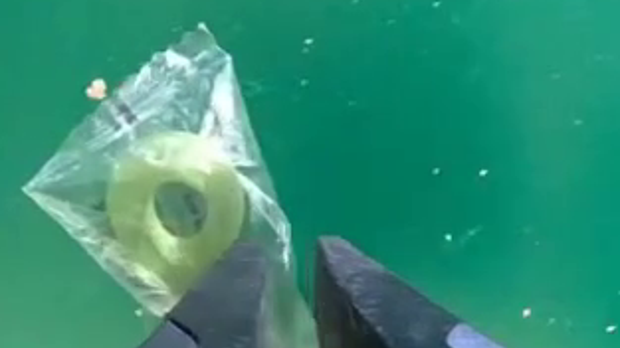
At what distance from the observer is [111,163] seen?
11.0cm

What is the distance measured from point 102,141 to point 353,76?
1.81 inches

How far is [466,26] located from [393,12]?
0.47 inches

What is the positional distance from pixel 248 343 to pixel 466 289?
0.06 m

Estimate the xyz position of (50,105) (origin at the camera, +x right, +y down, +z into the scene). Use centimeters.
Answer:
(-4.9, -1.3, 11.6)

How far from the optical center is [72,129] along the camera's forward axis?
116mm

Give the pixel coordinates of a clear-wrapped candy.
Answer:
(173,200)

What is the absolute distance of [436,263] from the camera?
11.4 centimetres

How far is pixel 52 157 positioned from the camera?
0.12m

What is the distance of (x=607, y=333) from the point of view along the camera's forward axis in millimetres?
114

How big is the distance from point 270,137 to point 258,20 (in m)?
0.02

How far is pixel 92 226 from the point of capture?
113 mm

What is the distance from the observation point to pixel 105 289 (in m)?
0.12

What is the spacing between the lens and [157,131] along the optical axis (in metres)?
0.11

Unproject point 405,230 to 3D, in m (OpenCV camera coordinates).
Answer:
(0.016, 0.010, 0.114)
